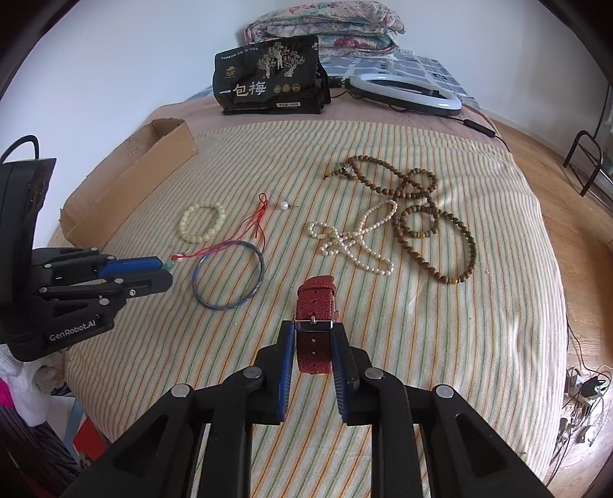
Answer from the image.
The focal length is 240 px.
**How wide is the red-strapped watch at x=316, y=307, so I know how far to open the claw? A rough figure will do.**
about 19 millimetres

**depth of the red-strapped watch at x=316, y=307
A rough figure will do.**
about 123 millimetres

